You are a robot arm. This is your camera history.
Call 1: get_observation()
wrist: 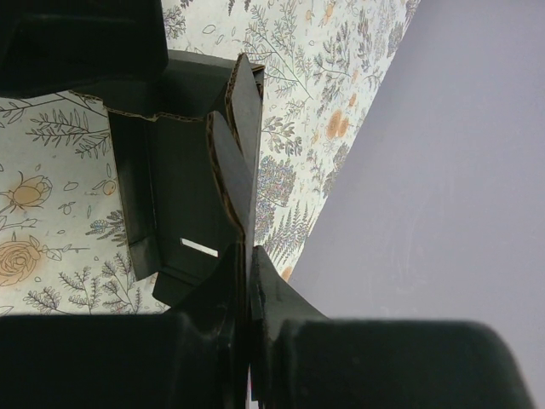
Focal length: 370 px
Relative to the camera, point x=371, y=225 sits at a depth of 62cm.
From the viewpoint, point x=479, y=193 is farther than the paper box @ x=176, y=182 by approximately 34cm.
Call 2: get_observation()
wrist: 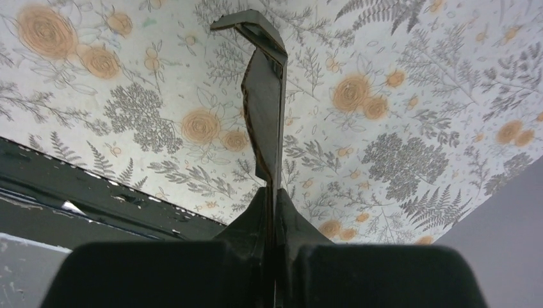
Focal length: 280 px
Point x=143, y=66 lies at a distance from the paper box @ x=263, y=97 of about 19cm.
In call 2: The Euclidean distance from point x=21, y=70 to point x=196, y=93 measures 14cm.
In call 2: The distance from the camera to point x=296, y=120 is 32cm.
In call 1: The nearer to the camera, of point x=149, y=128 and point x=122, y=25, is point x=122, y=25.
